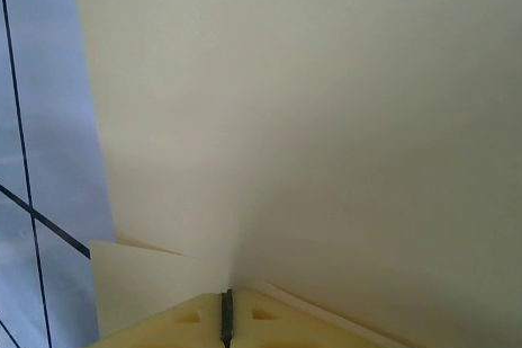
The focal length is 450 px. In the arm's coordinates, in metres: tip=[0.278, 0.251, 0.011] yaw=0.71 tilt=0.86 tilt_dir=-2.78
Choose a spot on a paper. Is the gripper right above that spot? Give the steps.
Paper: at (330, 61)
Going straight down, the gripper lands at: (239, 311)
Offset right in the picture: about 0.024 m
Offset up in the picture: about 0.052 m
Picture right, in the arm's axes = (cos(yaw), sin(yaw)) = (cos(0.71), sin(0.71)) = (0.758, 0.652)
Picture up, in the arm's axes = (-sin(yaw), cos(yaw)) = (-0.652, 0.758)
Move = offset right * picture right + offset up * picture up = 0.024 * (0.758, 0.652) + 0.052 * (-0.652, 0.758) = (-0.016, 0.055) m
Goal = tip + move = (0.278, 0.251) + (-0.016, 0.055) = (0.262, 0.306) m
Distance to move = sqrt((-0.016)^2 + 0.055^2) = 0.057 m
Lined up (within 0.02 m)? 0.057 >= 0.02, so no
